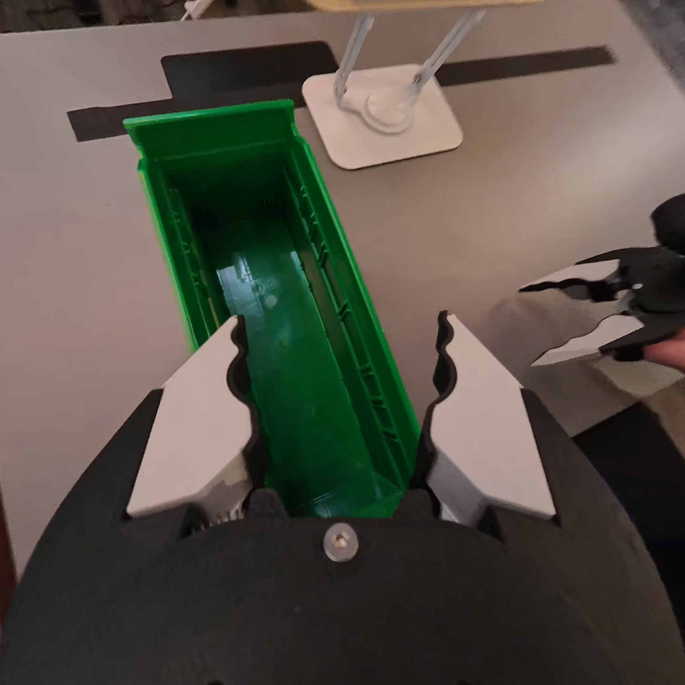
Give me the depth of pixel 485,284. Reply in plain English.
Pixel 485,284 is at a depth of 16.1 in.

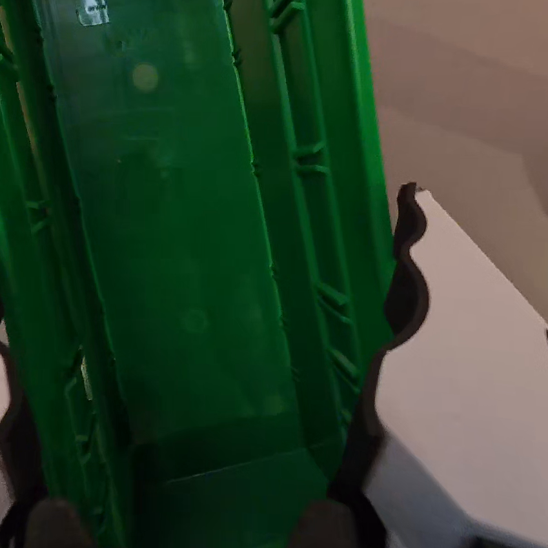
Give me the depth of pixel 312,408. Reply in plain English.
Pixel 312,408 is at a depth of 8.9 in.

